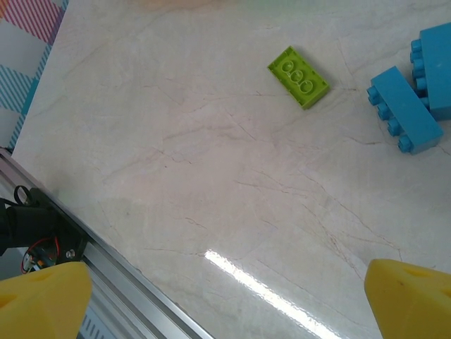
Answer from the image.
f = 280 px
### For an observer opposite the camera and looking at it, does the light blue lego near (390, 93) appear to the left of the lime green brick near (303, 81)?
yes

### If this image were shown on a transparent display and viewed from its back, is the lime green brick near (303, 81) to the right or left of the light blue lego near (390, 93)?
right

